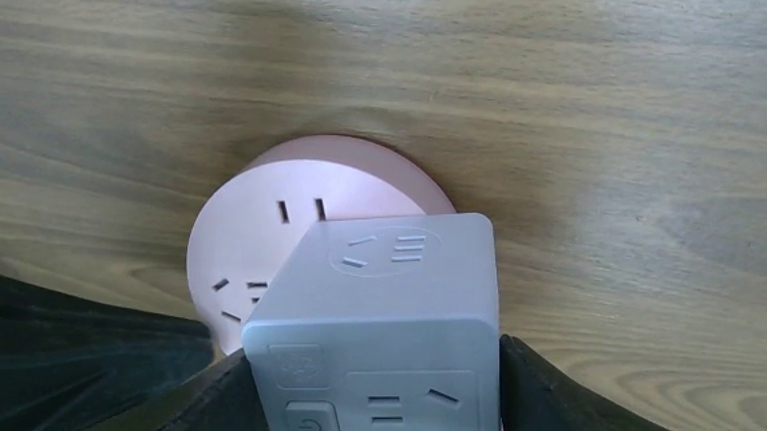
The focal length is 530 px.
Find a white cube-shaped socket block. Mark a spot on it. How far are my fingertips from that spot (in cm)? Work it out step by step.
Where the fingertips would meet: pixel (385, 350), depth ≈ 14.9 cm
White cube-shaped socket block: pixel (370, 337), depth ≈ 11.5 cm
Forward = object depth - fingertip depth = 11.5 - 14.9 = -3.4 cm
Right of the fingertips ≈ -0.2 cm
Down from the fingertips ≈ -0.7 cm
Total distance = √(forward² + right² + down²) = √((-3.4)² + (-0.2)² + (-0.7)²) = 3.5 cm
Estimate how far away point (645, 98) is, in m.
0.162
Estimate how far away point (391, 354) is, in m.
0.116
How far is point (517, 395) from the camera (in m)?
0.122
